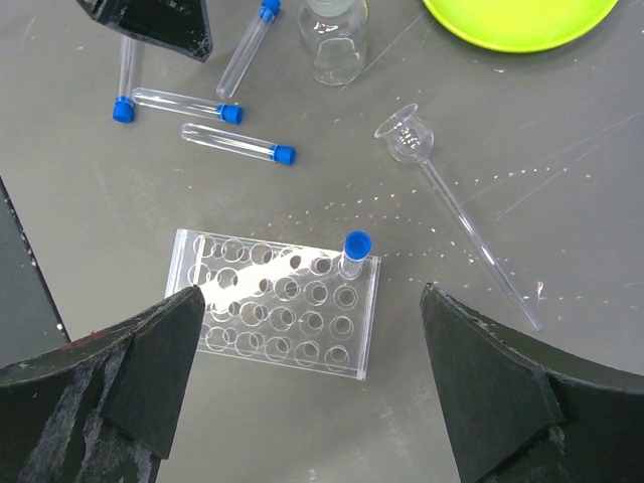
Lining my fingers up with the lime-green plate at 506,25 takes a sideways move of fourteen centimetres right.
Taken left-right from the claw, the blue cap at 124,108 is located fifteen centimetres left.
